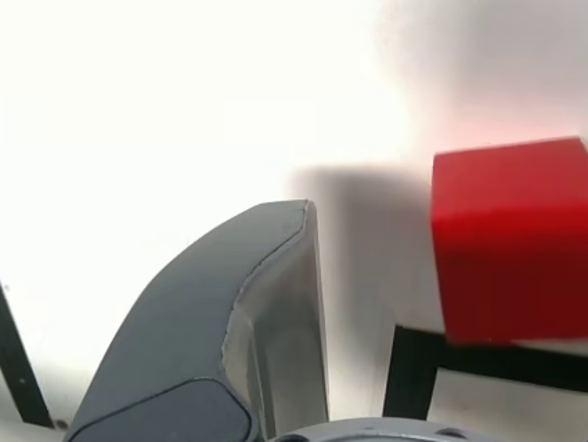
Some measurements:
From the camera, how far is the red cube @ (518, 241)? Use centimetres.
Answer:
11.9 cm
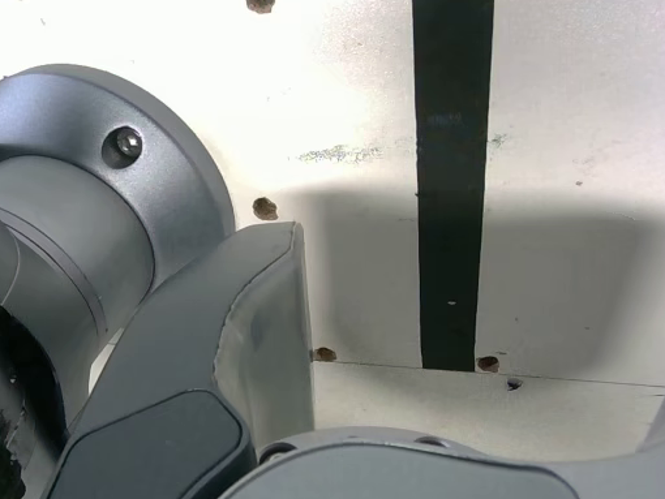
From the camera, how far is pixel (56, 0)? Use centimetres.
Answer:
15.1 cm
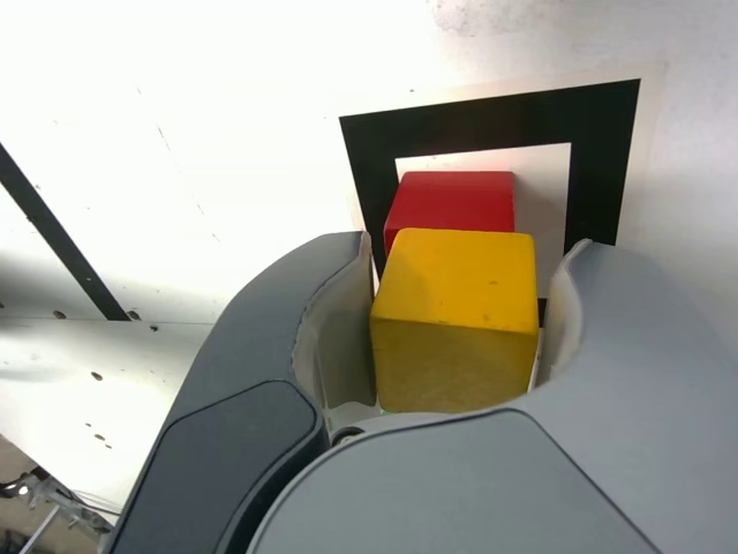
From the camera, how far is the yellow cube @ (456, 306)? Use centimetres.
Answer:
10.6 cm
